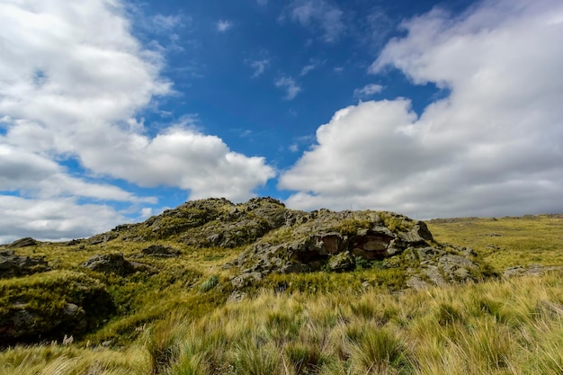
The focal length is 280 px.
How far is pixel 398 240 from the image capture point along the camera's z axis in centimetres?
1989

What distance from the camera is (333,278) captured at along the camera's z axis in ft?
53.9

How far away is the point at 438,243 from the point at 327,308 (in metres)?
19.7

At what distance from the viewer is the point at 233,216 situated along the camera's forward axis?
55.6 meters

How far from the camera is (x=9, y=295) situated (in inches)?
521

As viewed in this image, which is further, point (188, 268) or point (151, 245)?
point (151, 245)

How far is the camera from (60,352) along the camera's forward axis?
5.95 m

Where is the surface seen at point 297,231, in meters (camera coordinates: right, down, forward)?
(1.47, 4.12, 26.09)

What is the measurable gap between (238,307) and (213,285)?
1014 centimetres

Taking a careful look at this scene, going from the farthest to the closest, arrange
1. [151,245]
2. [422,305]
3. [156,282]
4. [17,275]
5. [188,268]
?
1. [151,245]
2. [188,268]
3. [156,282]
4. [17,275]
5. [422,305]

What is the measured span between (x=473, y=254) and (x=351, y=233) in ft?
47.6

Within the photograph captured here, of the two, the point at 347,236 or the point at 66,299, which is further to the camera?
the point at 347,236

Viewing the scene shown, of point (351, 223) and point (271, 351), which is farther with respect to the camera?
point (351, 223)

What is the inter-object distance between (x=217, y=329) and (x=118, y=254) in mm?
22724

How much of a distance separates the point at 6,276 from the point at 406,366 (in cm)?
2296

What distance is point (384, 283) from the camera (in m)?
15.0

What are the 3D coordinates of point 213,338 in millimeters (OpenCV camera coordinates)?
(-1201, 2672, 4938)

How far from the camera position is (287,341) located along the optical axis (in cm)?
496

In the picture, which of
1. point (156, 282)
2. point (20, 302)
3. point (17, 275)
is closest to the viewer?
point (20, 302)

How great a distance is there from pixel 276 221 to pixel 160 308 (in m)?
37.0

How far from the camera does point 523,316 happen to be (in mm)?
4875

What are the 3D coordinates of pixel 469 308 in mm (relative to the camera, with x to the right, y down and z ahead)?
(3975, 2574, 5918)

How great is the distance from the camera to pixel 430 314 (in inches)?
225
